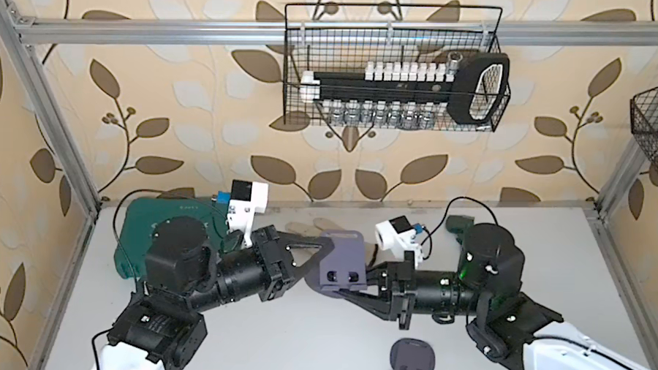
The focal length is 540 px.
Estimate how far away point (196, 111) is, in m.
1.075
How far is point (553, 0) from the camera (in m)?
0.898
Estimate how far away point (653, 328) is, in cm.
107.6
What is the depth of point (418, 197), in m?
1.246
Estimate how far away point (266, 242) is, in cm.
61.0
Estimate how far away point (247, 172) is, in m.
1.190
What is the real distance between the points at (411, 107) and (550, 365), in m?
0.476
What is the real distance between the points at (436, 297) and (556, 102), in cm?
61.6
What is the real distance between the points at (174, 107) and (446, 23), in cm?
53.3
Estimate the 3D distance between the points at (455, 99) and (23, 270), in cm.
83.3
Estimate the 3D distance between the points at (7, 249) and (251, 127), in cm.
51.0
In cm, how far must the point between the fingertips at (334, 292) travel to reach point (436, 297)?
13.0
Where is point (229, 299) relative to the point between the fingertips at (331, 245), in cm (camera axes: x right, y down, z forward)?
-11.9, 6.4, -5.7
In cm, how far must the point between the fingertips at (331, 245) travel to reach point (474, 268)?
17.5
